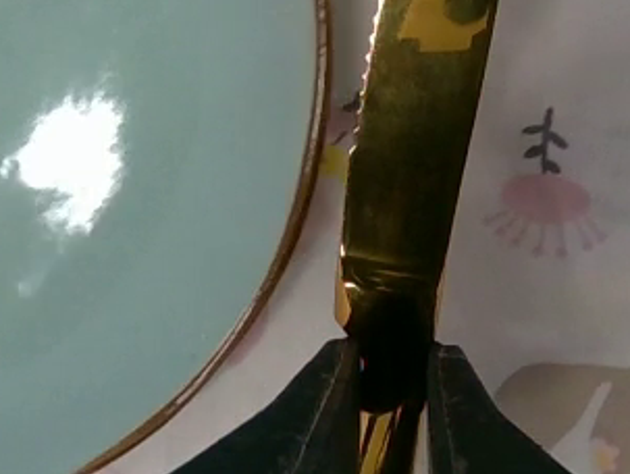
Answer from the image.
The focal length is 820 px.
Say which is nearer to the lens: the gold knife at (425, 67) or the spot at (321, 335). gold knife at (425, 67)
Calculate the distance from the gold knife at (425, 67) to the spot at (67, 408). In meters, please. 0.105
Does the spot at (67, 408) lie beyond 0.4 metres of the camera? No
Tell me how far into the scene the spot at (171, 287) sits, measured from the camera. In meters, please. 0.171
